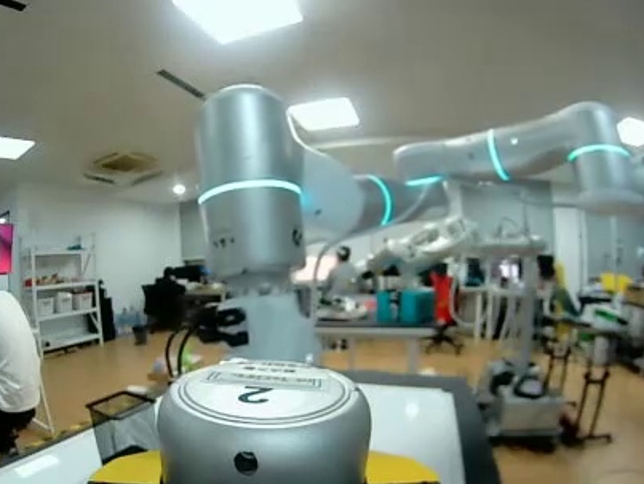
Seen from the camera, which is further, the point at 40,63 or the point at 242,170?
the point at 40,63

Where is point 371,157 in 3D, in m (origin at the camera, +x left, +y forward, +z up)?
(-0.692, 4.529, 1.170)

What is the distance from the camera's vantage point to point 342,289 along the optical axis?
4111 mm

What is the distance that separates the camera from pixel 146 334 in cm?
443.2

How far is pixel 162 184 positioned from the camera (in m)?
4.97

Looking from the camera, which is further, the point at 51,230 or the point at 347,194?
the point at 51,230

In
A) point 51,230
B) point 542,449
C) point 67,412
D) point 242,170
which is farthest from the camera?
point 51,230

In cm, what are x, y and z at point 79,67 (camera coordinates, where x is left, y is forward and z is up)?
(169.3, 181.6, 143.8)

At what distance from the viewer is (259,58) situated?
7.590 ft

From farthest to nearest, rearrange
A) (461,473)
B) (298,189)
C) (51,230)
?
1. (51,230)
2. (461,473)
3. (298,189)

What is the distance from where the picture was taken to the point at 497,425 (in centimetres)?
164.5

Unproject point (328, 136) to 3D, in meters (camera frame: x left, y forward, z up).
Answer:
(-0.107, 4.047, 1.305)

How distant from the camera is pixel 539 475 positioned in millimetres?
1229

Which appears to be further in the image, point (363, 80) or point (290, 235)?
point (363, 80)

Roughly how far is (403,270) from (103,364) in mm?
3407

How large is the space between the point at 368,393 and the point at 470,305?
4427 mm

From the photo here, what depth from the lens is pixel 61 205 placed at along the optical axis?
4023 mm

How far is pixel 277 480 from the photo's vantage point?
0.06 m

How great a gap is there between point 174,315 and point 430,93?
509.9 centimetres

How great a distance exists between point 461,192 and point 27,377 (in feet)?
17.15

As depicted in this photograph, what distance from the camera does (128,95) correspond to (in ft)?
7.91

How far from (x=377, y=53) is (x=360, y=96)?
728 millimetres

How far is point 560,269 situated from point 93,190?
22.402 feet
